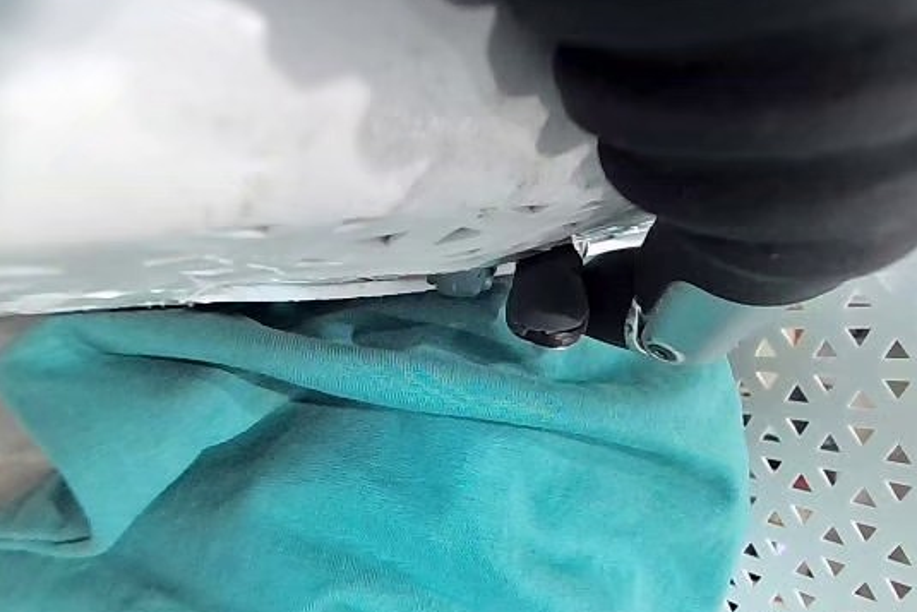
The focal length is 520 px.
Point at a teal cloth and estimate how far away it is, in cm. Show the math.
Position in the image: (326, 511)
Edge pixels: (59, 474), (746, 474)
Size in pixels = 746 - 59 = 687 px
Real size ~ 14.5 cm
Depth = focal length * real size / size in pixels = 520 * 14.5 / 687 = 11.0 cm
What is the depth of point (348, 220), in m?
0.064
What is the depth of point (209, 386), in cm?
10.4
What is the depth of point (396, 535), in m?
0.108
